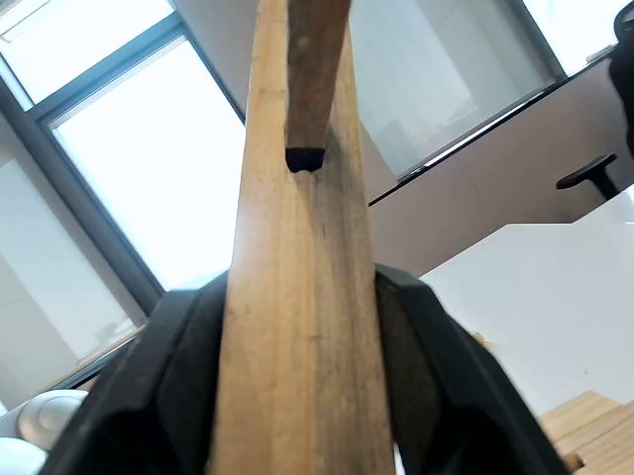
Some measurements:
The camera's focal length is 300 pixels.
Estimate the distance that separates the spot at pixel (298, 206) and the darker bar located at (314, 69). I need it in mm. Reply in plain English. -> The distance separating the spot at pixel (298, 206) and the darker bar located at (314, 69) is roughly 34 millimeters.
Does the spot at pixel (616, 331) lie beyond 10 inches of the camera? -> Yes
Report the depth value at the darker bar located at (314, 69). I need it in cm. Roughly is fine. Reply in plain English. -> The distance from the camera to the darker bar located at (314, 69) is 7 centimeters.
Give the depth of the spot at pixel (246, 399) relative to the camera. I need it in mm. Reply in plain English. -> Measured from the camera, the spot at pixel (246, 399) is 70 millimeters away.
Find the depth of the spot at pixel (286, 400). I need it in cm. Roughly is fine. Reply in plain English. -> The estimated depth of the spot at pixel (286, 400) from the camera is 7 centimeters.
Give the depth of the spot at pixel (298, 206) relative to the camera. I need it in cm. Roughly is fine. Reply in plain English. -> In camera coordinates, the spot at pixel (298, 206) has a depth of 9 centimeters.
